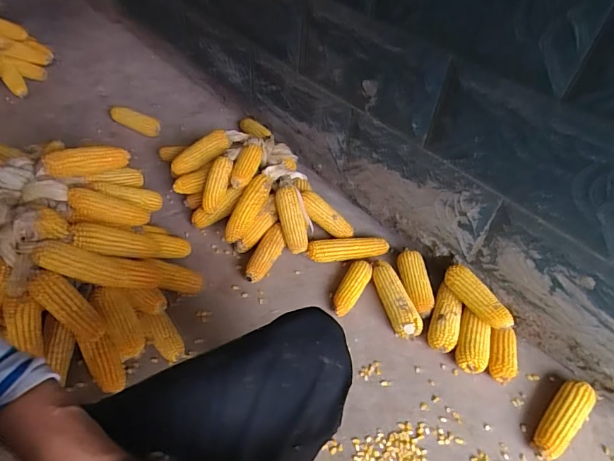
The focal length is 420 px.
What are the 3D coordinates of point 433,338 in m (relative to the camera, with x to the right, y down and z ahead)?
(0.272, 0.232, 0.906)

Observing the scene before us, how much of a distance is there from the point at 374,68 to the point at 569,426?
811 mm

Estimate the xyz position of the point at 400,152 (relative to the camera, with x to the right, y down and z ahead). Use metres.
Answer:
(0.210, -0.176, 0.949)

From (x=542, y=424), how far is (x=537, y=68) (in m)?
0.648

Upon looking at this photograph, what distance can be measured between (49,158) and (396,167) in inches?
28.71

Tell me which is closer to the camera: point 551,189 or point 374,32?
point 551,189

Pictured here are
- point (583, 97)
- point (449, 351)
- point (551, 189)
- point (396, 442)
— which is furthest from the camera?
point (449, 351)

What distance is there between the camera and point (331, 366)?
417mm

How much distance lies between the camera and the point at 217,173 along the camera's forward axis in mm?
1075

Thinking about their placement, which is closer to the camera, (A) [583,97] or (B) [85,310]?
(A) [583,97]

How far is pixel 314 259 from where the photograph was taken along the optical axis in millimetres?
1068

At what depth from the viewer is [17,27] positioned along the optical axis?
1464 mm

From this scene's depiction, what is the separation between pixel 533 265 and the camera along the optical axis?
2.711 feet

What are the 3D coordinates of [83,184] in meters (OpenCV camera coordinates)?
(-0.457, -0.093, 0.863)

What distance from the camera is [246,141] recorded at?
1146mm

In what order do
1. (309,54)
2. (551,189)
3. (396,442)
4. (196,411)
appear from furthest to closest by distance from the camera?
1. (309,54)
2. (396,442)
3. (551,189)
4. (196,411)

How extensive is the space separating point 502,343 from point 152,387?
2.431ft

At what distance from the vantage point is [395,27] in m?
0.838

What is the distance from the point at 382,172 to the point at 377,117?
136 mm

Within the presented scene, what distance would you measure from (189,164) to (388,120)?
21.63 inches

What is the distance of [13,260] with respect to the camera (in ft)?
2.371

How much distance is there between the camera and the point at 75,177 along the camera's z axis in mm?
855
